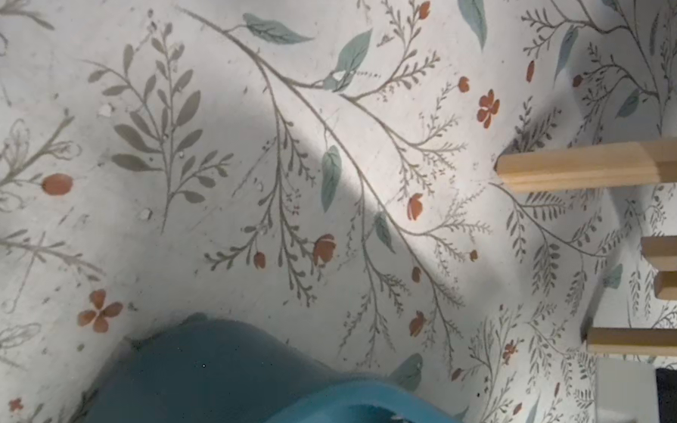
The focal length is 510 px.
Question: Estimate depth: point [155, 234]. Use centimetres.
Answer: 14.8 centimetres.

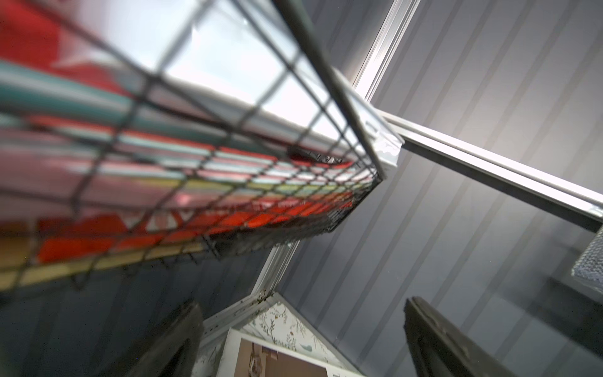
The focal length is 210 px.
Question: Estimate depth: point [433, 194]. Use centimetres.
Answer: 41.7 centimetres.

